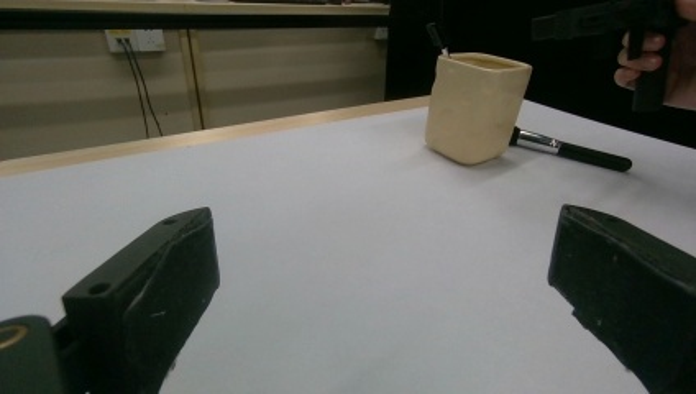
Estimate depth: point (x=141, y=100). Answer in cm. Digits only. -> 129.0
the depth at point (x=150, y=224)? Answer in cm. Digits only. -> 28.0
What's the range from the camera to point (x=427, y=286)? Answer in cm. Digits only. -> 24.4
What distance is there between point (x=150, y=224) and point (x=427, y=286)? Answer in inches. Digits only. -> 8.6
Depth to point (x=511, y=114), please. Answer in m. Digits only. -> 0.385
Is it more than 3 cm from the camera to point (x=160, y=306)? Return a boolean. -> True
